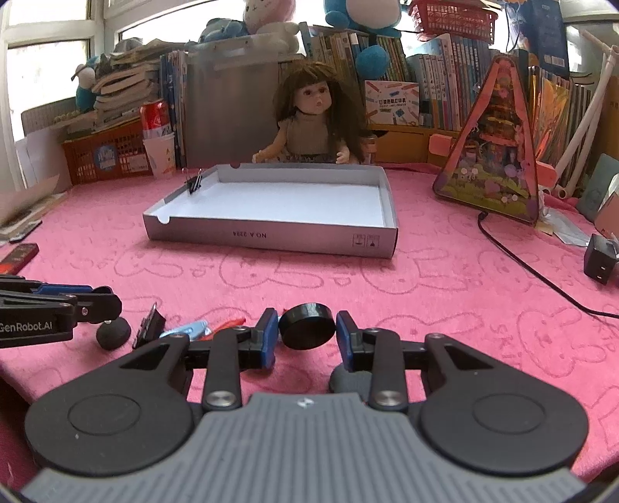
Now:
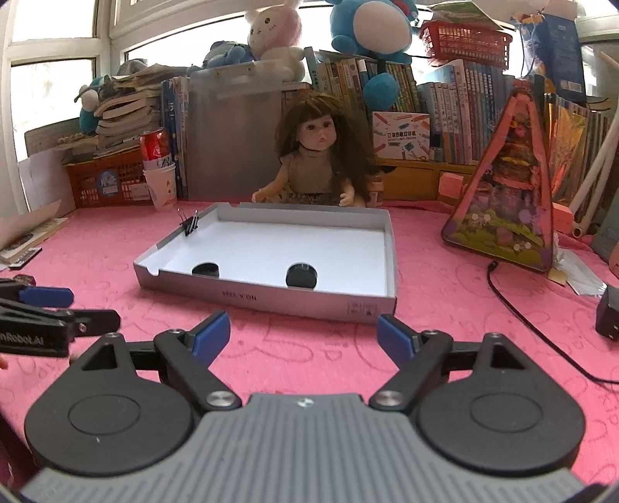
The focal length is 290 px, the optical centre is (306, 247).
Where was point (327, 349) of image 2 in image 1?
[336, 277]
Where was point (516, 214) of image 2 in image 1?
[502, 169]
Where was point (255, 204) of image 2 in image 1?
[255, 164]
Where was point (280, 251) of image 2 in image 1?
[283, 205]
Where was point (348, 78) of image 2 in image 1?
[341, 50]
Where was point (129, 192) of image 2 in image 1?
[127, 164]
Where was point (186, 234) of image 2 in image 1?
[190, 192]
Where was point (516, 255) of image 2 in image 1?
[504, 207]
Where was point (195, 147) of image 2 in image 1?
[194, 116]
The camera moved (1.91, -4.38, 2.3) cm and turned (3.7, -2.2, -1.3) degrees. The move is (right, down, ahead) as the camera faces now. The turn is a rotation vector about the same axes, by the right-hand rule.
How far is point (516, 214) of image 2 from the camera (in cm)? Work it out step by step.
Match in image 1: (502, 169)
Lens distortion: too large to triangulate
Estimated depth: about 32.9 cm
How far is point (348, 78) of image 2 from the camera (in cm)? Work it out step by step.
Match in image 1: (341, 50)
Lens distortion: too large to triangulate
Estimated depth: about 54.3 cm
